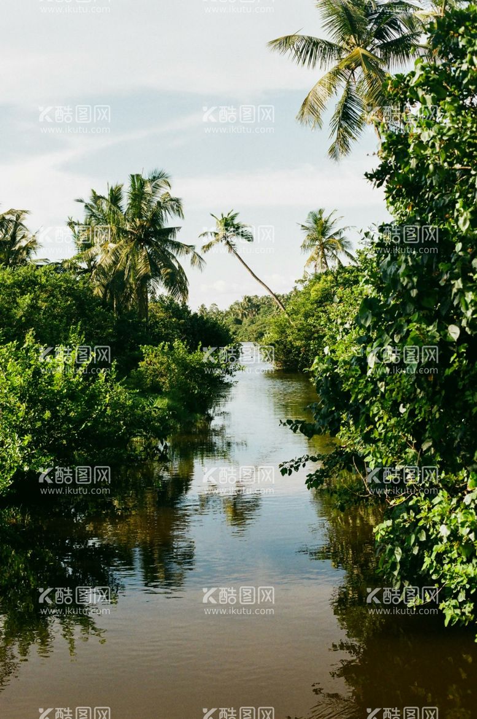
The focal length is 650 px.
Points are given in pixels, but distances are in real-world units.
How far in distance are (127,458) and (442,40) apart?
11.4 m

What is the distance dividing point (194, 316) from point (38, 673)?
1387 inches

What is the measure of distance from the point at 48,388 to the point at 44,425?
67 centimetres

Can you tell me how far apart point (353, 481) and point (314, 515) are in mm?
1699

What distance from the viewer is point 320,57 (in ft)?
66.9

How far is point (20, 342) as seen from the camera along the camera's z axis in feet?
65.4

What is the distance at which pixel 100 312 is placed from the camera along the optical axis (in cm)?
2533

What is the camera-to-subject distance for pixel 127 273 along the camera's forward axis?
30391mm

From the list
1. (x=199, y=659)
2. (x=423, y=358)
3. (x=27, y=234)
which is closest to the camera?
(x=423, y=358)

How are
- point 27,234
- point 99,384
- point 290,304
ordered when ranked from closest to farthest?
1. point 99,384
2. point 27,234
3. point 290,304

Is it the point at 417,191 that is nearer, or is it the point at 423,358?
the point at 423,358

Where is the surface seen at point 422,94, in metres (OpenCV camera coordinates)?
(1.45, -2.10, 5.15)

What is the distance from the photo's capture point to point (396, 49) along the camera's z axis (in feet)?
65.3

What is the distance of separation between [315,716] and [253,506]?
6858mm

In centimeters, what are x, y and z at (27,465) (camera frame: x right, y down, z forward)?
(-342, 172, 1055)

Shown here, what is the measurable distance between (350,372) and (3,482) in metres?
6.24

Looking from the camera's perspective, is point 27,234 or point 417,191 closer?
point 417,191

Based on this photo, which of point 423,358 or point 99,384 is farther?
point 99,384

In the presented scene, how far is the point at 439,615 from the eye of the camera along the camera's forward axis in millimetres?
7789

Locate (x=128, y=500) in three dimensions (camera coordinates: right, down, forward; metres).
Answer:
(-2.26, 2.91, 13.41)

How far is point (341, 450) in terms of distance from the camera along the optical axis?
29.5 feet

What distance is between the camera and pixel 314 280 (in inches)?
1882

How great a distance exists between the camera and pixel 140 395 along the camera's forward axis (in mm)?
21219
